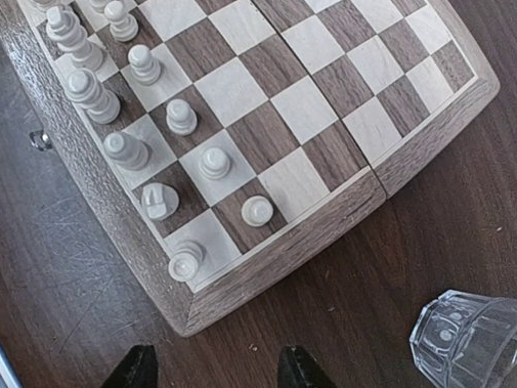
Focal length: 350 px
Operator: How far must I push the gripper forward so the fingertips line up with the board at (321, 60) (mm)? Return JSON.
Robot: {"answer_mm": 137}
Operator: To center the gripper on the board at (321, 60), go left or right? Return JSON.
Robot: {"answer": "right"}
